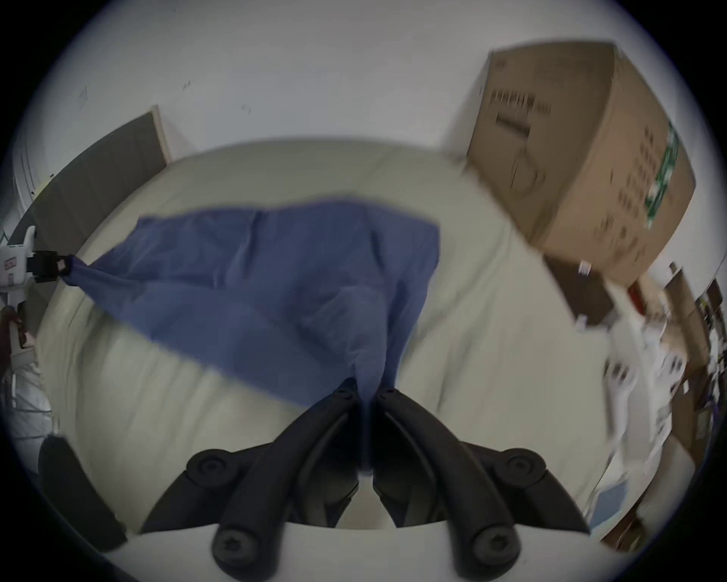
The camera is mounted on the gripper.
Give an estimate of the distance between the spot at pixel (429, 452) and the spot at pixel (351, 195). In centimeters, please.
37.8 centimeters

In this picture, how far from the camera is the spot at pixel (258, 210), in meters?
0.307 meters

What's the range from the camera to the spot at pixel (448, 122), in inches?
24.0 inches

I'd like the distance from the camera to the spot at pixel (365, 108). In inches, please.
24.1 inches

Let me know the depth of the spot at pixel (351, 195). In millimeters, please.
358 millimeters

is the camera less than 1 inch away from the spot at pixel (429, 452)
no

